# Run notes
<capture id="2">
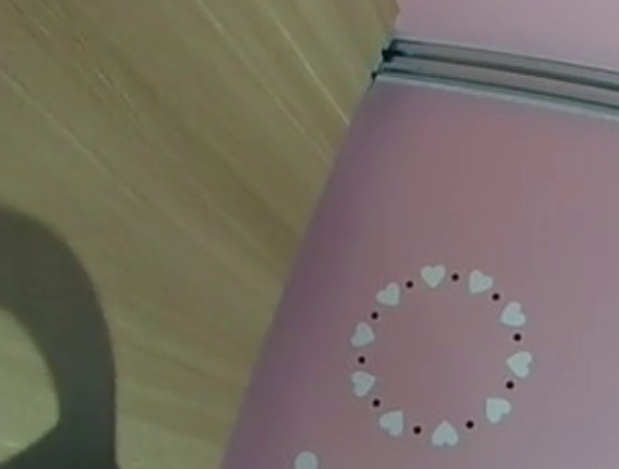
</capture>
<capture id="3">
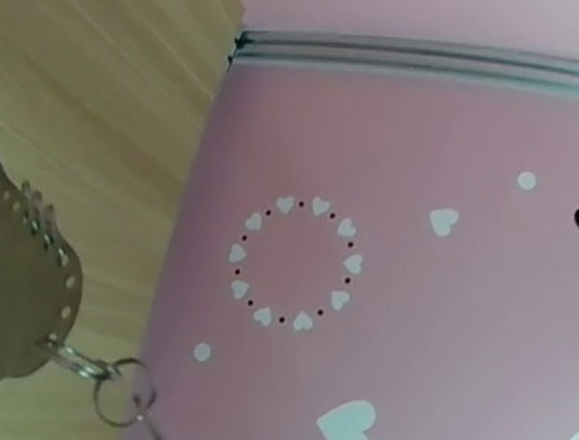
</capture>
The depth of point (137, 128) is 62.8 cm.
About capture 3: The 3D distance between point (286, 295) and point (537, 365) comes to 30.7 cm.
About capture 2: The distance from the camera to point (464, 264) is 73.9 cm.
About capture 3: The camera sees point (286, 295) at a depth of 74.0 cm.
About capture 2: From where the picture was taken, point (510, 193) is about 75.6 cm away.
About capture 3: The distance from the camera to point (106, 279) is 60.9 cm.
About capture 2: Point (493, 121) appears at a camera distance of 79.8 cm.
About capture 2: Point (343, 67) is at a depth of 71.7 cm.
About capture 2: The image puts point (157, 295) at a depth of 54.5 cm.
